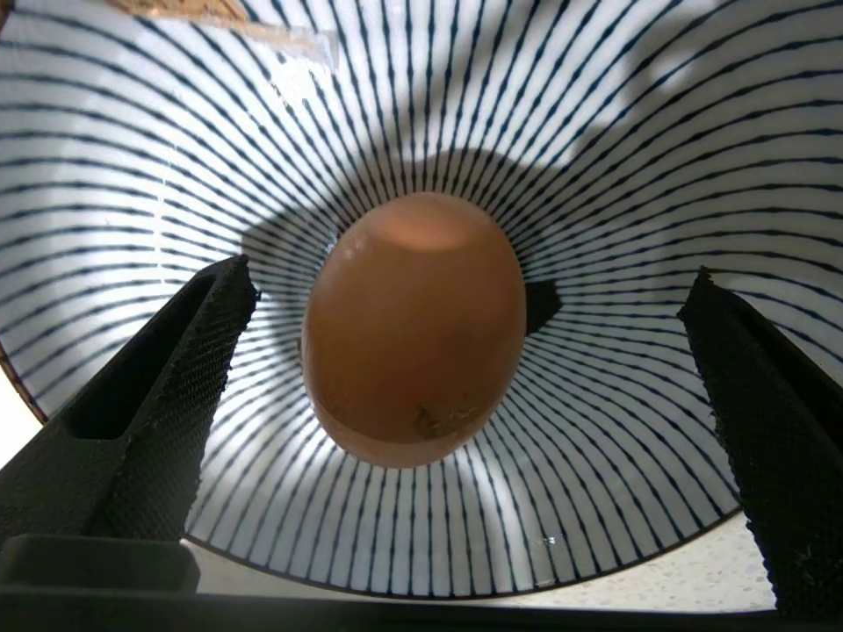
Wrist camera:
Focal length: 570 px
gripper opening for the egg: 4.3 centimetres.
depth at the striped bowl: 11.3 centimetres.
